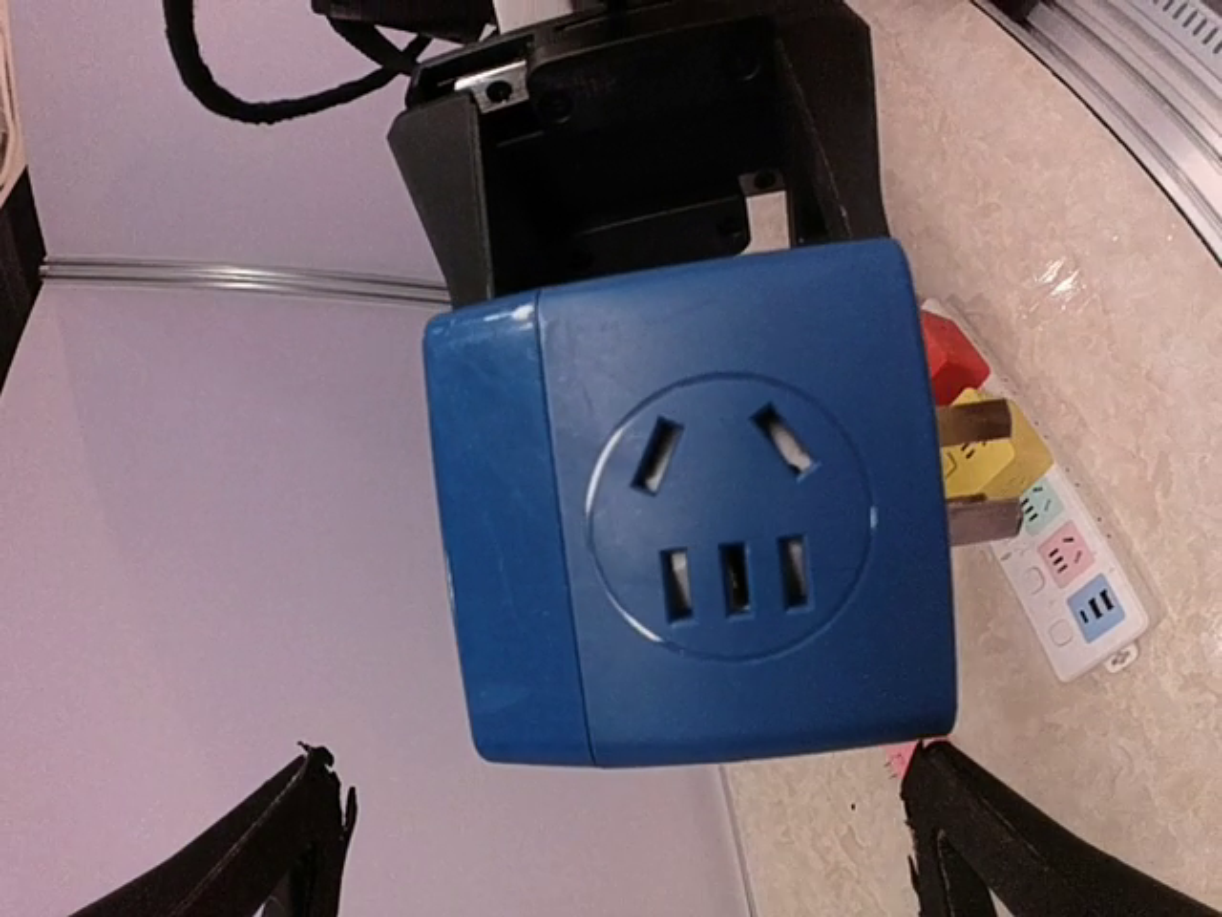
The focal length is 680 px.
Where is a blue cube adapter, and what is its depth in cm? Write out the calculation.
Location: (684, 457)
Edge pixels: (663, 270), (724, 759)
Size in the image = sqrt((724 - 663)**2 + (759 - 270)**2) = 493 px
Physical size ~ 5.6 cm
Distance = focal length * physical size / size in the image = 680 * 5.6 / 493 = 7.7 cm
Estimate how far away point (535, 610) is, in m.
0.076
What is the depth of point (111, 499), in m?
0.658
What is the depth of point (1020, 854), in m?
0.059
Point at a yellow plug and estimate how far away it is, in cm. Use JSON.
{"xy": [995, 469], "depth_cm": 37.0}
